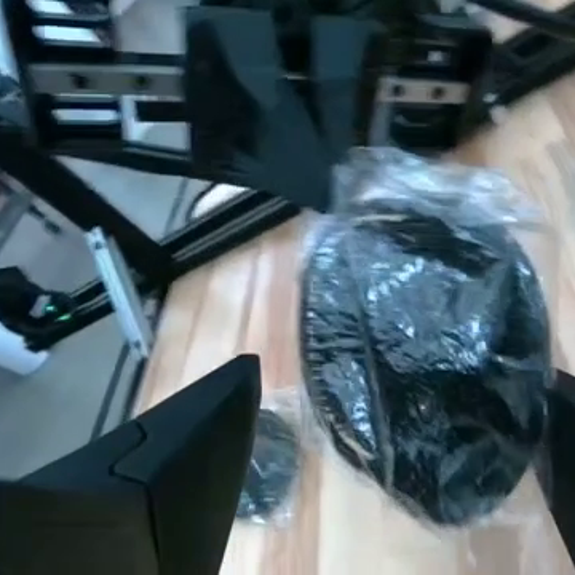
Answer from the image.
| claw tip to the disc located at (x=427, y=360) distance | 1.7cm. |
